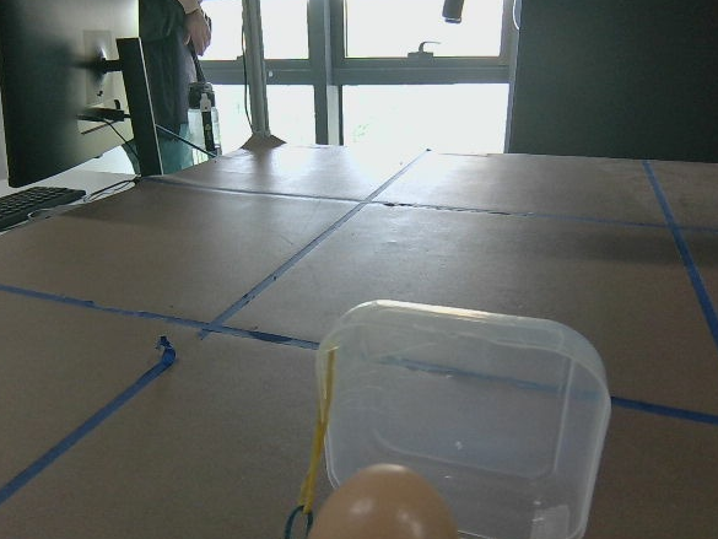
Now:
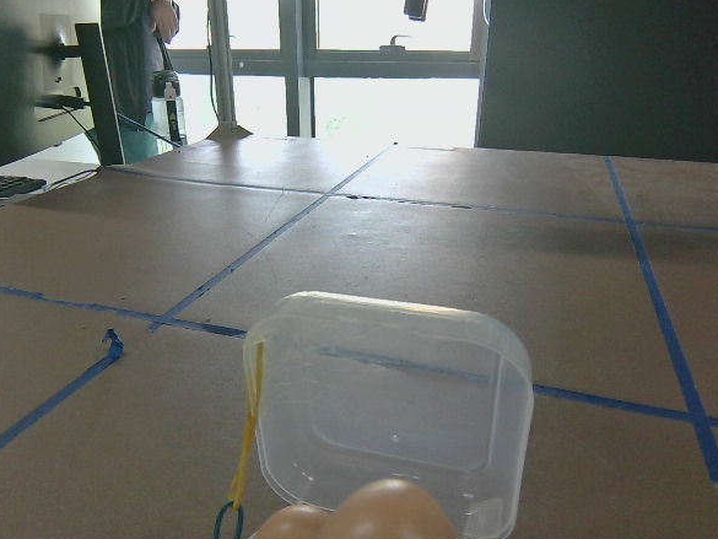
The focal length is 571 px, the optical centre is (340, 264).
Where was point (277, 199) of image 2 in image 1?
[315, 207]
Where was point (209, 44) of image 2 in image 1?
[243, 55]
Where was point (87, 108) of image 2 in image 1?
[127, 120]
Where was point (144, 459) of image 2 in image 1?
[202, 463]
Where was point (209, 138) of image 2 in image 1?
[243, 147]
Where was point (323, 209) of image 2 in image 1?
[361, 216]
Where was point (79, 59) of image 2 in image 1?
[119, 73]
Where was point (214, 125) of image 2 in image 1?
[248, 135]
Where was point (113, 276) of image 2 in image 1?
[160, 285]
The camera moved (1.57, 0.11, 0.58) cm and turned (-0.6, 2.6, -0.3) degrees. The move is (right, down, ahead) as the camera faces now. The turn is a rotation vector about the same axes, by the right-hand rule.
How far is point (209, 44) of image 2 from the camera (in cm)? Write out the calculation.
Match in image 1: (243, 55)
Lens distortion: small
With the camera's turn undone = (243, 55) rotated by (0.6, -2.6, 0.3) degrees = (217, 46)
Disparity in x = 217 − 209 = 8 px, too small to triangulate
Depth by eye ≈ 125.6 cm
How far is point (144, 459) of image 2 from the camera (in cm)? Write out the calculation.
Match in image 1: (202, 463)
Lens distortion: small
With the camera's turn undone = (202, 463) rotated by (0.6, -2.6, 0.3) degrees = (174, 458)
Disparity in x = 174 − 144 = 30 px
Pixels from centre = 174 − 340 = -166 px
Depth = (focal length × move right − pixels from centre × move ahead) ÷ disparity = (571 × 1.57 − (-166) × 0.58) ÷ 30 = (896.47 − (-96.28)) ÷ 30 = 992.75 ÷ 30 = 33.1 cm
